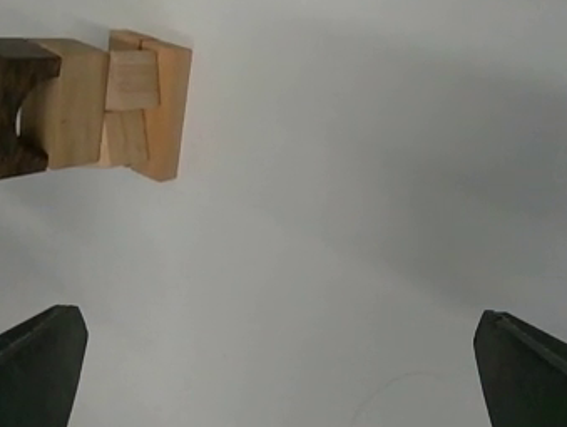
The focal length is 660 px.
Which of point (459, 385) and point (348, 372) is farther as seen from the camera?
point (348, 372)

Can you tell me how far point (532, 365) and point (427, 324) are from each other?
0.20 meters

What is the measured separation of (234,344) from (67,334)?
0.823 ft

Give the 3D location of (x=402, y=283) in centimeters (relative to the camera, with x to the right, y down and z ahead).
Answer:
(5.6, 3.4, 31.3)

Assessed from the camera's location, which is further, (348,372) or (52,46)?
(348,372)

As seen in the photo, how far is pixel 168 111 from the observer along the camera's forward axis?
1.191 feet

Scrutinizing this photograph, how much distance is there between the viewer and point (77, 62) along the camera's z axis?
314 mm

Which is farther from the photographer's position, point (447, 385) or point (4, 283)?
point (4, 283)

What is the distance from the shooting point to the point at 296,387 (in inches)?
14.30

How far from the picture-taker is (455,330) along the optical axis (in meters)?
0.30

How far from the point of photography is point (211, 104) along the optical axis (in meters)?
0.36

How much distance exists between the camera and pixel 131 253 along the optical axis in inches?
16.46

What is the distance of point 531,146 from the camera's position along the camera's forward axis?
26.7 cm

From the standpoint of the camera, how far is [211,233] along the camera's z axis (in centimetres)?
37.5

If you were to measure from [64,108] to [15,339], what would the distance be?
8.61 inches

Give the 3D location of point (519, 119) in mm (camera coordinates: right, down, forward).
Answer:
(96, -38, 268)

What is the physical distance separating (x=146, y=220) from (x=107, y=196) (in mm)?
35

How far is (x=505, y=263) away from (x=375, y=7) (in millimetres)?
126

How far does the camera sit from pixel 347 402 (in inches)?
13.62

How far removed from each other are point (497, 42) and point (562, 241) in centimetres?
8.5

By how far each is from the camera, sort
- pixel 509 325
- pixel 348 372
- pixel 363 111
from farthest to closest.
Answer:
pixel 348 372
pixel 363 111
pixel 509 325

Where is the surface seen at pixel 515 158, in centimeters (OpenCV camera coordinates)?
(9.6, -2.3, 27.1)

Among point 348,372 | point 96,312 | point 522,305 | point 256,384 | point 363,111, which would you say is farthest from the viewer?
point 96,312
